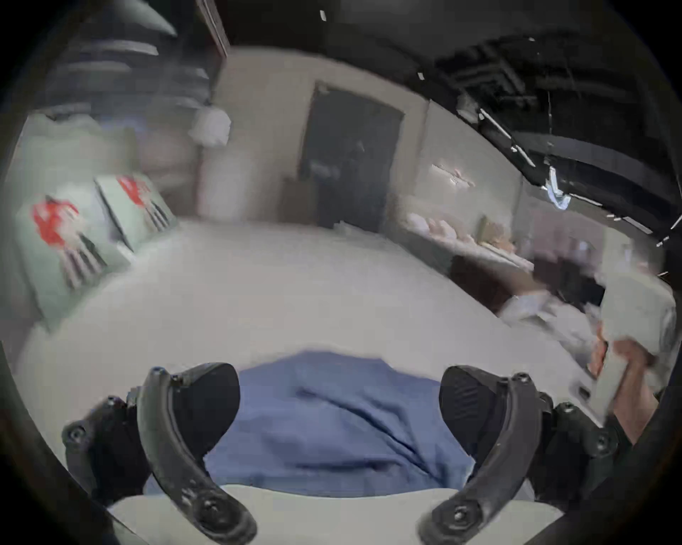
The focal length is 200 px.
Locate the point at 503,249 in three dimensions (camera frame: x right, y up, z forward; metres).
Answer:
(3.786, 0.521, 3.723)

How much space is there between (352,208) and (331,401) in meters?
2.964

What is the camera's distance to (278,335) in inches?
15.92

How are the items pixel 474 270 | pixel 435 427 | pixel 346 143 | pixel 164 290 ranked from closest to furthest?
pixel 435 427 → pixel 164 290 → pixel 474 270 → pixel 346 143

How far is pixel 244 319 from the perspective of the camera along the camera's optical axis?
42.2 cm

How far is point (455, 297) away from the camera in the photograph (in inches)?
30.71

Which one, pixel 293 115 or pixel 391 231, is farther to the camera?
pixel 391 231

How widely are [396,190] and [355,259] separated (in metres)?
2.593

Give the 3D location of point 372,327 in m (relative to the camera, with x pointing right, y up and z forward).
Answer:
(0.078, -0.140, 0.496)

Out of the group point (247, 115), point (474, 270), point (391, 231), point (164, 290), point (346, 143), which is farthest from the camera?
point (391, 231)

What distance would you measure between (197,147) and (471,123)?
4.738 meters

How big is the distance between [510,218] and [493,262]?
3.646 meters

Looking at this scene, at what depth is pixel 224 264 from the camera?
63.9cm

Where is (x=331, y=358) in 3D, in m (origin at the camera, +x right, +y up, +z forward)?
(-0.019, -0.170, 0.375)

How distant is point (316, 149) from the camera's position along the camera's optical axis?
2465 millimetres

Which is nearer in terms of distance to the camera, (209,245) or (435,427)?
(435,427)

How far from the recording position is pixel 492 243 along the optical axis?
3.802 metres

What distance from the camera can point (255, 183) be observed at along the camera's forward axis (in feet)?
7.868

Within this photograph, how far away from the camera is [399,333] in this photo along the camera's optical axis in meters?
0.490

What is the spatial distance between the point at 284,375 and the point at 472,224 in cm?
471.3

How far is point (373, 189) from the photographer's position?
294.6 cm

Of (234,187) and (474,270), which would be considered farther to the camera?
(234,187)

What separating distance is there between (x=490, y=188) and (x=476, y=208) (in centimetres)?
67.8
